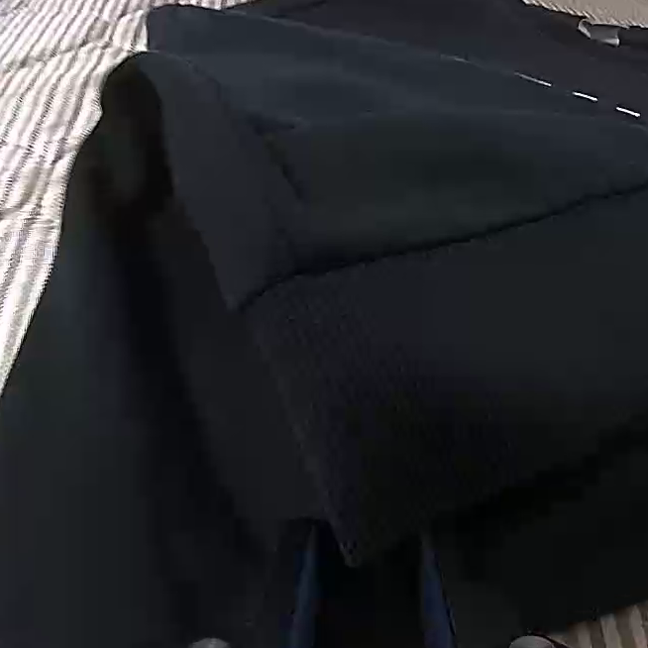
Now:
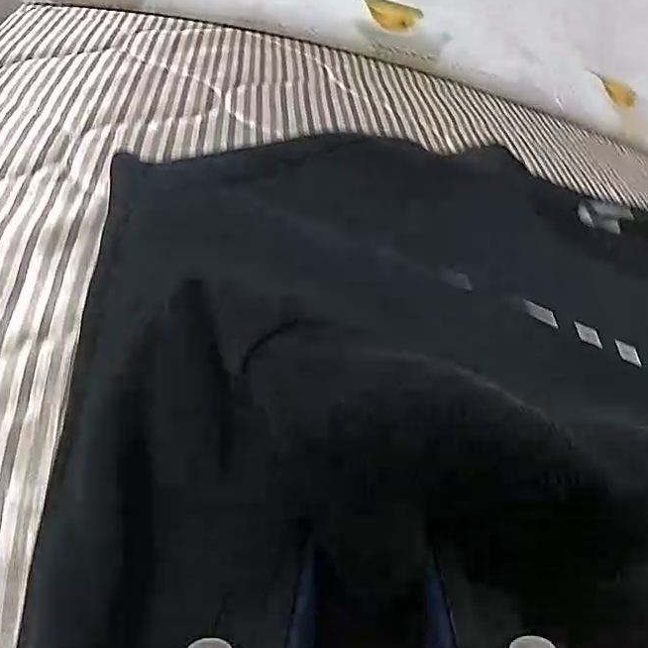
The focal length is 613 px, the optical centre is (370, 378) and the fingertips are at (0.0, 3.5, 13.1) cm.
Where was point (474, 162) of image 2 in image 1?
out of view
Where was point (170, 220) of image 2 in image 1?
[203, 40]
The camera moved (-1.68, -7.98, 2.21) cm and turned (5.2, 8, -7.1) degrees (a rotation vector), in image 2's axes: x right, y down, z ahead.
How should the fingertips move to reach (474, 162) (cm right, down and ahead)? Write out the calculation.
In image 1: out of view, so can't triangulate
Depth by eye ≈ 32.0 cm
Right of the camera ≈ 5.7 cm
Down from the camera ≈ -11.9 cm
Offset = (right, down, depth) - fingertips = (5.7, -11.9, 32.0) - (0.0, 3.5, 13.1) = (5.7, -15.4, 18.9) cm
Would closing now pinch that exact spot? no
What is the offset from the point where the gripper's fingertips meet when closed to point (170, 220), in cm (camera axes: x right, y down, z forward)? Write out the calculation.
In image 1: (203, 40)
Lens distortion: too large to triangulate
Depth by eye ≈ 20.7 cm
Right of the camera ≈ -7.2 cm
Down from the camera ≈ -5.7 cm
Offset = (right, down, depth) - fingertips = (-7.2, -5.7, 20.7) - (0.0, 3.5, 13.1) = (-7.2, -9.2, 7.6) cm
Would closing now pinch that exact spot? no
